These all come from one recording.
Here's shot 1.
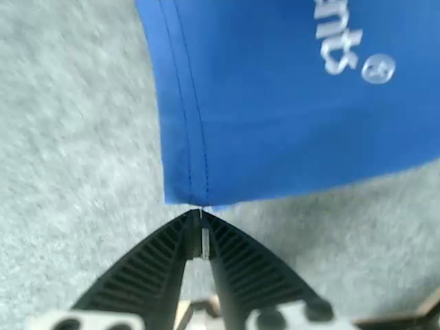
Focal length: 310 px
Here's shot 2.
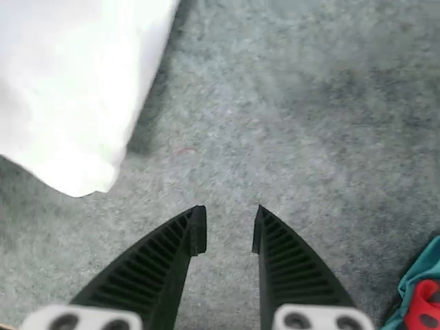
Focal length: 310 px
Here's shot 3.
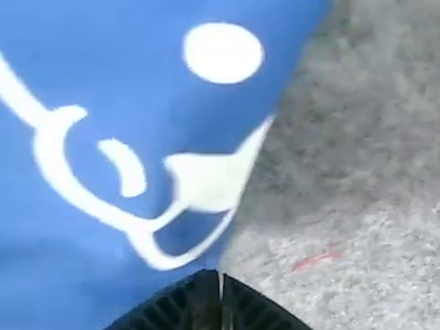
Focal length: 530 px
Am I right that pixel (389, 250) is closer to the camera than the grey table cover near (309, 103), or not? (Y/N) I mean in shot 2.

N

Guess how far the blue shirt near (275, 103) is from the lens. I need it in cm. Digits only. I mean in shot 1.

16.2

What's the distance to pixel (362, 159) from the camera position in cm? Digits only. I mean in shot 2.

20.5

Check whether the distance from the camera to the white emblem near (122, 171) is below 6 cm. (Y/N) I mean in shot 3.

N

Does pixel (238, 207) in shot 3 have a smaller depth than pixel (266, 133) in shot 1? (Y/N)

Y

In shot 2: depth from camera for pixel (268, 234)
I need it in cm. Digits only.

11.3

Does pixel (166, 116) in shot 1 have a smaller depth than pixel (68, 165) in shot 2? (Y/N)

Y

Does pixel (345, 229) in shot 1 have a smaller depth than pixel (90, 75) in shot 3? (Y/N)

N

